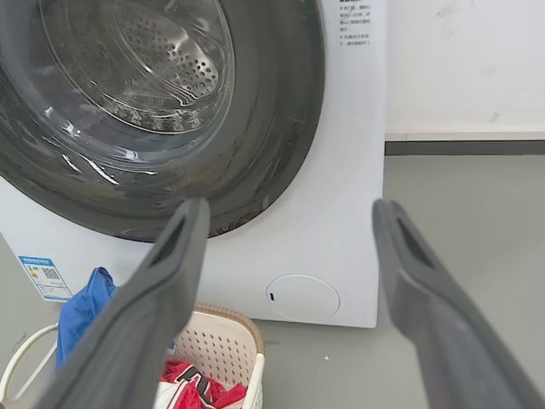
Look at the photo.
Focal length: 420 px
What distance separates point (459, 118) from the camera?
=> 40.8 inches
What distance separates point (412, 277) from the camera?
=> 3.3 inches
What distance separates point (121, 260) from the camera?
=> 26.5 inches
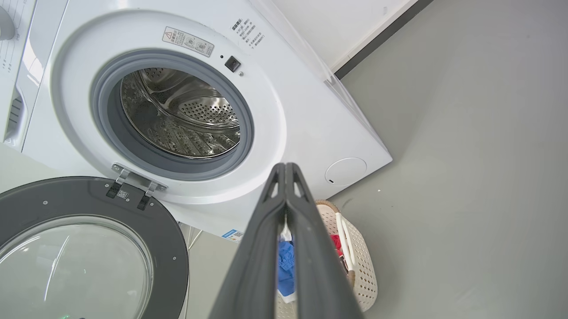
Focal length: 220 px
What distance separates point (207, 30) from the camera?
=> 14.1 inches
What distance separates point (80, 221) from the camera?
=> 18.1 inches
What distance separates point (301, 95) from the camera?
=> 17.1 inches
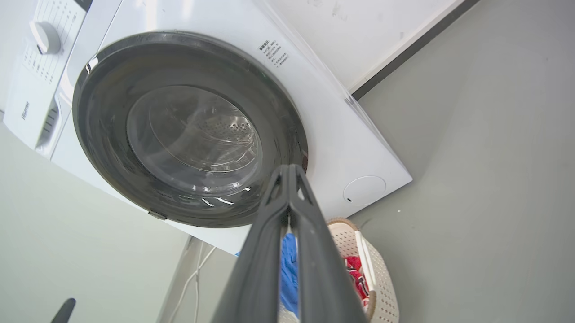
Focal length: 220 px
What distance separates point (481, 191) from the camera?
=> 18.8 inches
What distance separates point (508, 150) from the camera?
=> 19.0 inches
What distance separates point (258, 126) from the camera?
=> 17.8 inches
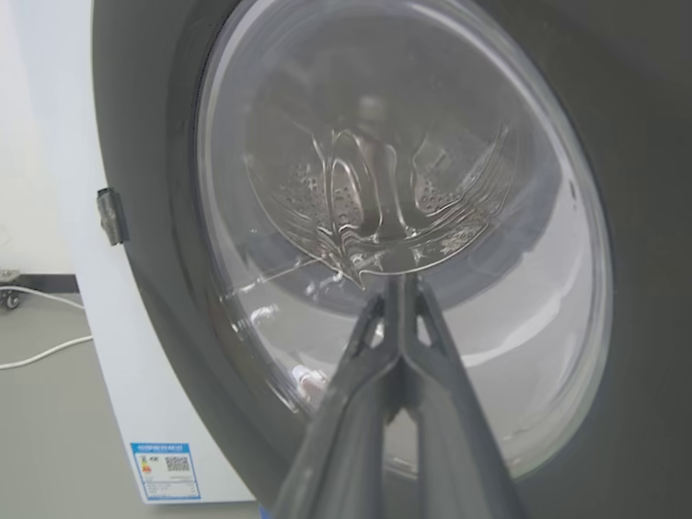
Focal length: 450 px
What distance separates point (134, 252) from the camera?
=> 15.7 inches
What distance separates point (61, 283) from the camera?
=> 45.9 inches
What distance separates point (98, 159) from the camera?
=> 16.2 inches
